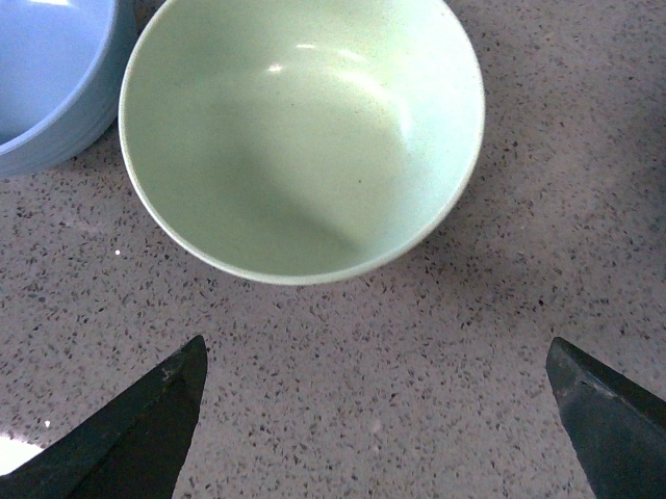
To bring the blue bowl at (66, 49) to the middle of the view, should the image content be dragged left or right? right
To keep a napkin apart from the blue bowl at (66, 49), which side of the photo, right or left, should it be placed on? right
